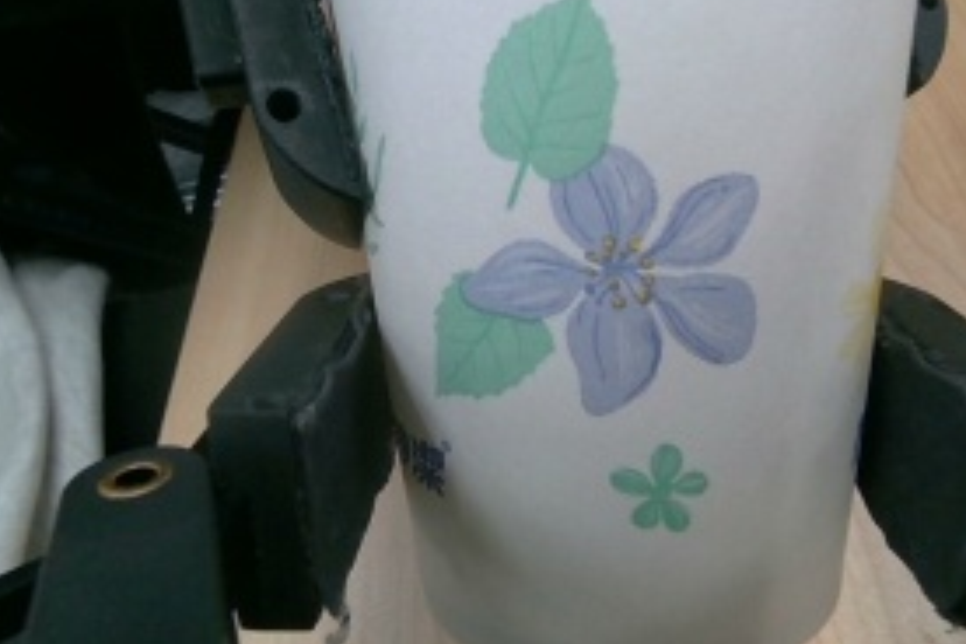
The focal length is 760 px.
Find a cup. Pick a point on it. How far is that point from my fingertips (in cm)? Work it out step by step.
Where the fingertips would meet: pixel (608, 330), depth: about 11.2 cm
Cup: pixel (624, 29), depth: about 5.8 cm
Ahead = object depth - fingertip depth = 5.8 - 11.2 = -5.4 cm
Right of the fingertips: about -0.3 cm
Down from the fingertips: about -2.6 cm
Distance = sqrt(ahead^2 + right^2 + down^2) = sqrt((-5.4)^2 + (-0.3)^2 + (-2.6)^2) = 6.0 cm
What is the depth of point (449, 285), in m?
0.069
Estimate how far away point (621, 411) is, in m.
0.069
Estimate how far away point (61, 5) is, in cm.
28.8
